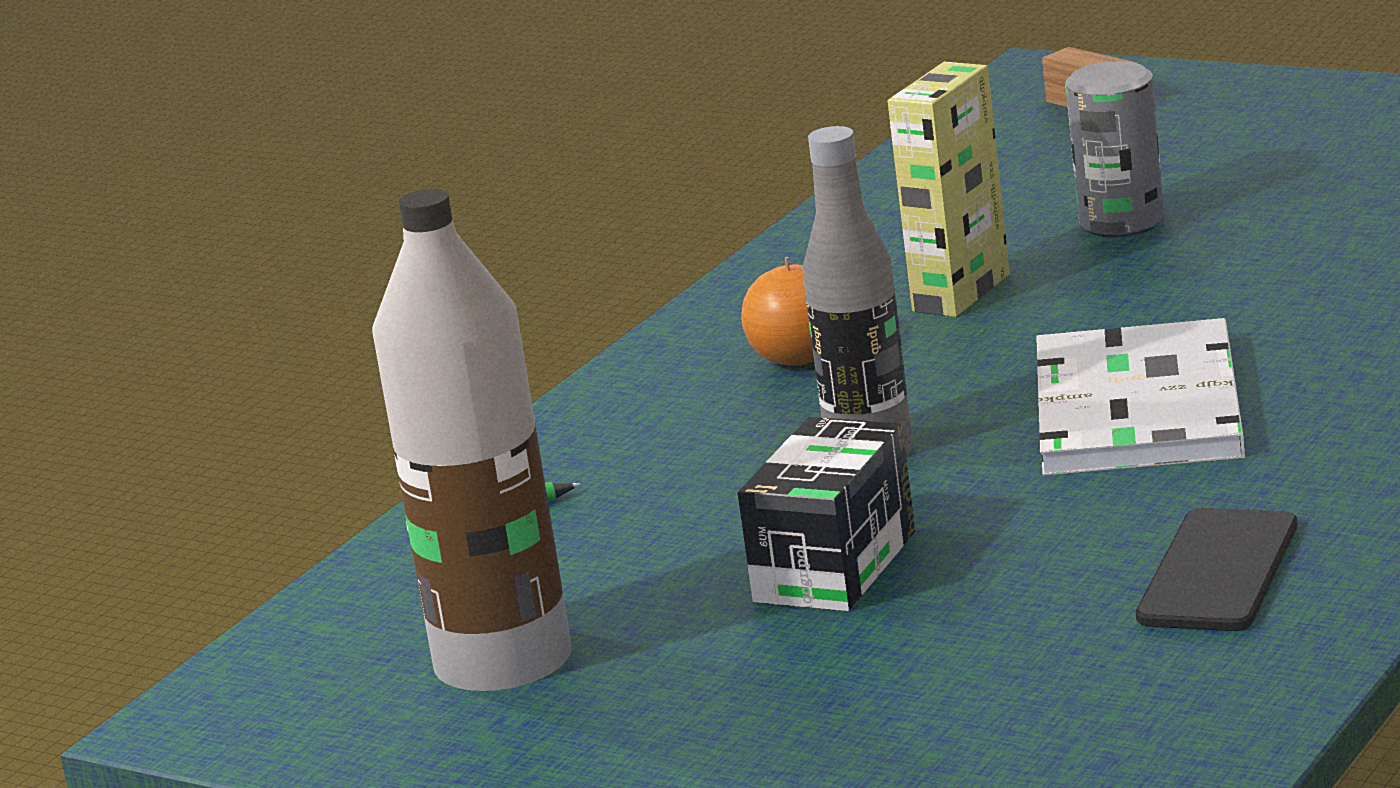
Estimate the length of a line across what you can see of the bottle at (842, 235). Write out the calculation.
True span ≈ 20.2 cm
Opposite edges: (829, 127), (866, 420)
Apparent span = √((866 − 829)² + (420 − 127)²) = 295 px
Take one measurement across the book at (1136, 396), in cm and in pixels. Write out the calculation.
True span ≈ 13.3 cm
Opposite edges: (1039, 405), (1235, 387)
Apparent span = √((1235 − 1039)² + (405 − 387)²) = 197 px
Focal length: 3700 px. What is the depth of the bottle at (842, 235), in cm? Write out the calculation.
Distance from the camera = focal length × true span / apparent span = 3700 × 20.2 / 295 = 253.4 cm
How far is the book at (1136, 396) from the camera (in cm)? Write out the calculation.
Distance from the camera = focal length × true span / apparent span = 3700 × 13.3 / 197 = 249.8 cm
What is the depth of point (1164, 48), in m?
5.20
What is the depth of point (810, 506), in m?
2.30
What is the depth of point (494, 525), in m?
2.25
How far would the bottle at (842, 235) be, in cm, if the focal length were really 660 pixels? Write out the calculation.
Distance from the camera = focal length × true span / apparent span = 660 × 20.2 / 295 = 45.2 cm
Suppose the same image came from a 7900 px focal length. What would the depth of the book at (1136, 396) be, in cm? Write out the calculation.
Distance from the camera = focal length × true span / apparent span = 7900 × 13.3 / 197 = 533.4 cm
